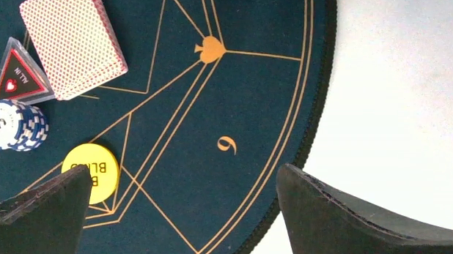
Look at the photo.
What is the lateral distance, with direction, from the gripper tips to the yellow disc in cm? Answer: left 7.6
Lateral shift needed to align the end effector with the pink-red-backed card deck in cm? Answer: left 10.1
